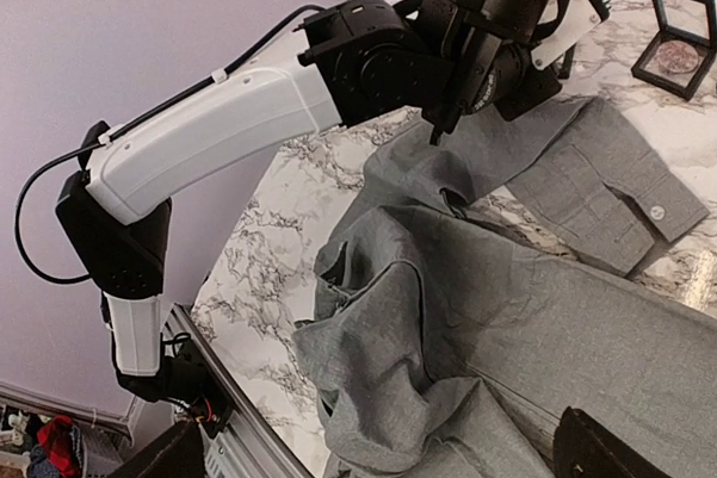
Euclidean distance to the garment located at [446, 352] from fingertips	0.26 metres
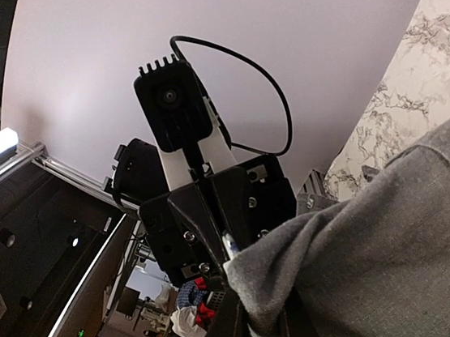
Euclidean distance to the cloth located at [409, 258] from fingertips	0.06 metres
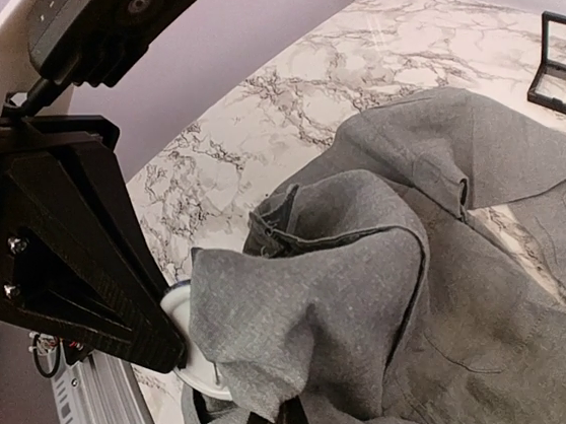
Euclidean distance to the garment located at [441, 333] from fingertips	0.17 metres
